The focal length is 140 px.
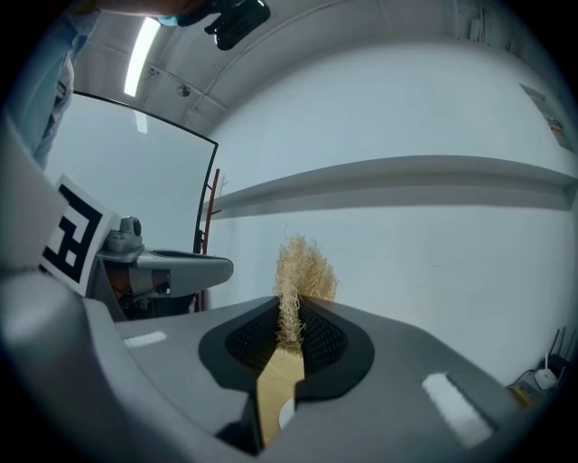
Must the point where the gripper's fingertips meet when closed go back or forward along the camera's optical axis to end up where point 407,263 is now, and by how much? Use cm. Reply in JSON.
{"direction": "forward", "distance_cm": 34.8}

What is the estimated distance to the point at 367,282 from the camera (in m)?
0.54

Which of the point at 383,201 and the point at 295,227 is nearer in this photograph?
the point at 383,201

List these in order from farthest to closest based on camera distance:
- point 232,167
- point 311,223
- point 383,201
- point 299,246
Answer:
point 232,167 > point 311,223 > point 383,201 > point 299,246

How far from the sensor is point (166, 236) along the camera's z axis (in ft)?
1.79

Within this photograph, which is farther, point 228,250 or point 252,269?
point 228,250

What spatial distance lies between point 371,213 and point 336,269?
0.31 meters

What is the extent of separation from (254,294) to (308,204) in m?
0.72

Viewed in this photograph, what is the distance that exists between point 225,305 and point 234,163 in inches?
50.48

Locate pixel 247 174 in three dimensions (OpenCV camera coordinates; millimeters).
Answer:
(-299, -384, 893)

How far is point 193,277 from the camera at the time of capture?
0.10 metres

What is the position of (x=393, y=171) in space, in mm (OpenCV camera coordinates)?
(449, -257, 489)

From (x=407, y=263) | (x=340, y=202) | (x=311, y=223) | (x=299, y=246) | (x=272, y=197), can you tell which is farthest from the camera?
(x=272, y=197)

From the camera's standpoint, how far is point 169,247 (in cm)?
55.5

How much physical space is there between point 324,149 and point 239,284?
108.9 cm

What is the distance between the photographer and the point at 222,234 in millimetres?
1256

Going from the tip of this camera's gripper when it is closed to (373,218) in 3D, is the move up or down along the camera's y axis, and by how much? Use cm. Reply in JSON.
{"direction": "up", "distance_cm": 10.5}

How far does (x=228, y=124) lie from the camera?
4.521 feet

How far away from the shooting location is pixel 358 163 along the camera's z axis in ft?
1.64

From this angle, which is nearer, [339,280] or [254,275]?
[339,280]

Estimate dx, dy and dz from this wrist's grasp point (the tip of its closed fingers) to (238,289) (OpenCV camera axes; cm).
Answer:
(-41.5, 43.4, 91.4)

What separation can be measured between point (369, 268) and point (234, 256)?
100.3cm

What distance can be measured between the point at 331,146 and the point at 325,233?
0.42 meters

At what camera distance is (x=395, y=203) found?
51.2cm

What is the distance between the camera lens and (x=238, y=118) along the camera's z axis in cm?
123.5

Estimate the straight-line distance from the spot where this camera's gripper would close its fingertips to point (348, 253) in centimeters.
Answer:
57.4

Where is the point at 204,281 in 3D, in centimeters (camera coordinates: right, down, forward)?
(-8.1, 4.8, 11.1)
